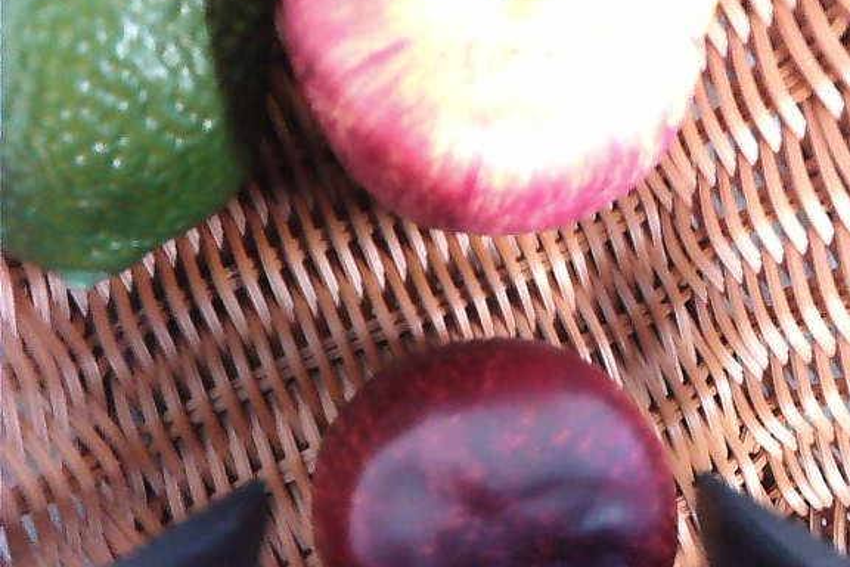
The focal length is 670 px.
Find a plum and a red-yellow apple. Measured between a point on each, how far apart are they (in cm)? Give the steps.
Plum: pixel (495, 511), depth ≈ 9.3 cm
Red-yellow apple: pixel (500, 89), depth ≈ 9.3 cm
Offset in the image plane ≈ 5.9 cm
Depth offset = 9.3 - 9.3 = 0.0 cm
Total distance = sqrt(offset in the image plane^2 + depth offset^2) = sqrt(5.9^2 + 0.0^2) = 5.9 cm
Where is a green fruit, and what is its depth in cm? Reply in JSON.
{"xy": [105, 111], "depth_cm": 10.1}
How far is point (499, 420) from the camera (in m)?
0.097
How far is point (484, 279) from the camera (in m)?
0.156
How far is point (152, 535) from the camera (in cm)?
14.0
